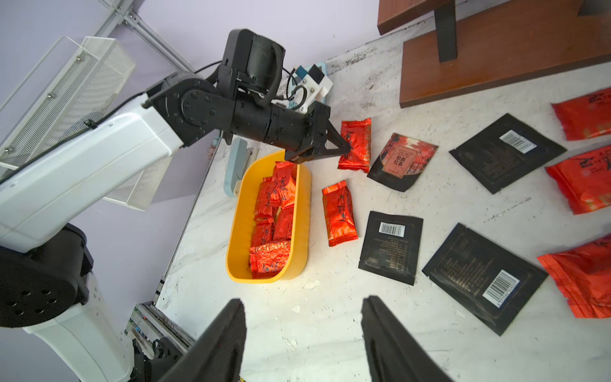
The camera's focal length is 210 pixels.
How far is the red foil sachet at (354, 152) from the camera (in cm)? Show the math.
Physical size ≈ 8.9 cm
Endpoints: (353, 170), (357, 120)
Size in the image = √((357 − 353)² + (170 − 120)²) = 50 px
Depth = focal length × physical size ÷ size in the image = 210 × 8.9 ÷ 50 = 37.4 cm
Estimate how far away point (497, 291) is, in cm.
23.7
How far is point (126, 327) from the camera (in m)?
0.650
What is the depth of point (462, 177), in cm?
30.3
